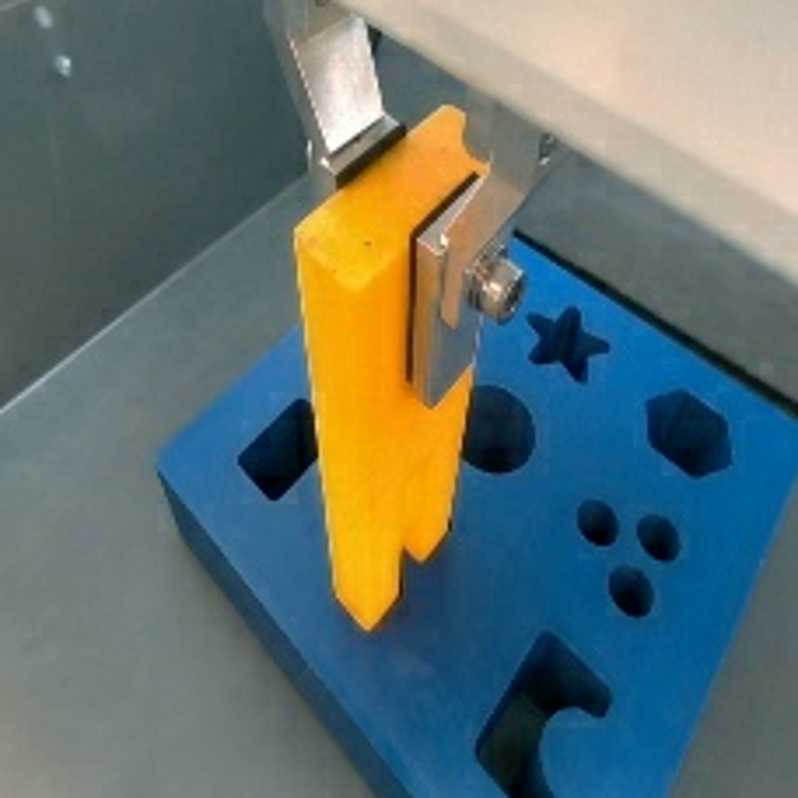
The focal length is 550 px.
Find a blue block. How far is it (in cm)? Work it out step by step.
Pixel: (530, 705)
Endpoints: (323, 715), (746, 393)
Size in pixels = √((746 - 323)² + (715 - 393)²) = 532 px
Real size ≈ 24.2 cm
Depth = focal length · real size / size in pixels = 550 · 24.2 / 532 = 25.0 cm
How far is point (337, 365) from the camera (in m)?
0.129
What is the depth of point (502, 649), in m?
0.215
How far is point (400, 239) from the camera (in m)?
0.116
